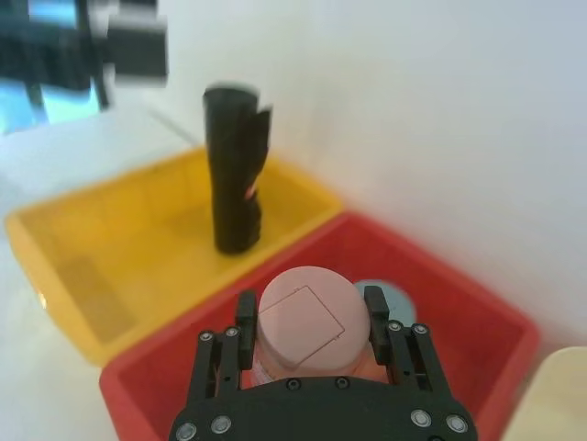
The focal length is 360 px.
Prompt: So how far away from us is the pink-topped cylinder at column 303, row 318 in this picture? Give it in inches. Number only.
Response: 5.9

Prompt: Relative to the camera, is the surface at column 75, row 361 farther off than the surface at column 255, row 403? Answer yes or no.
Response: Yes

Prompt: which is deeper the surface at column 435, row 371 or the surface at column 234, row 235
Response: surface at column 234, row 235

Prompt: In this picture, how far from the camera is the surface at column 567, row 234? Give it in inches. Number only.
Response: 10.1

Prompt: Depth reading at the surface at column 417, row 96? Give it in inches. Number only.
Response: 11.6

Prompt: How far away does the surface at column 338, row 75 sit from the point where this was shot? Give it in inches. Number only.
Response: 13.5

